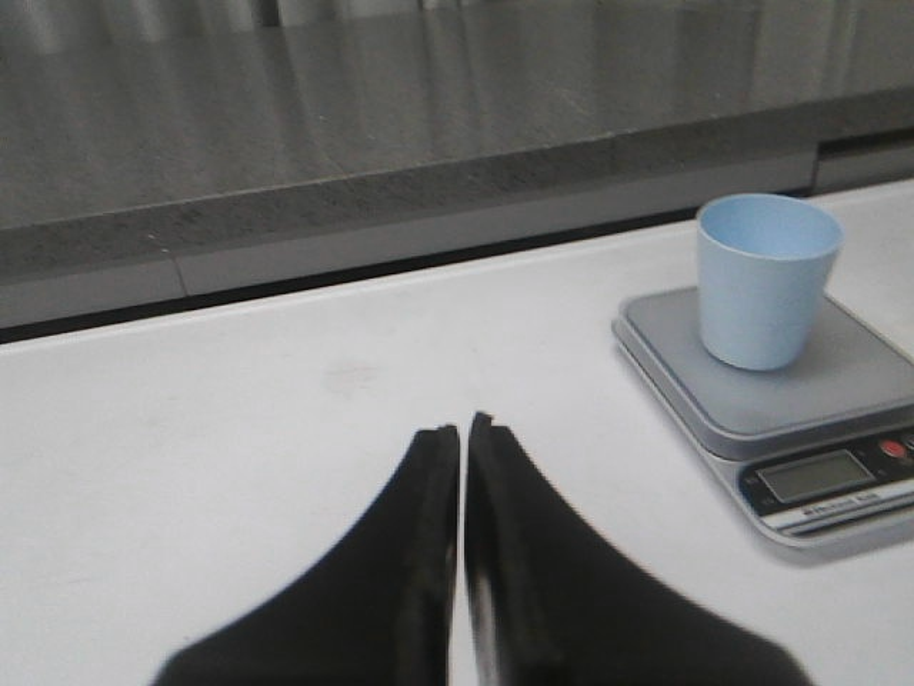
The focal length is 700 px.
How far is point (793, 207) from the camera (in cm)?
40.9
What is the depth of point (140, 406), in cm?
48.6
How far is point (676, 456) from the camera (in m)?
0.413
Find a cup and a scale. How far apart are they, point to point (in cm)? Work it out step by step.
Cup: at (744, 289), depth ≈ 38.1 cm
Scale: at (807, 442), depth ≈ 38.4 cm
Offset across the image ≈ 9.0 cm
Depth offset = 38.4 - 38.1 = 0.3 cm
Straight-line distance = √(offset across the image² + depth offset²) = √(9.0² + 0.3²) = 9.0 cm
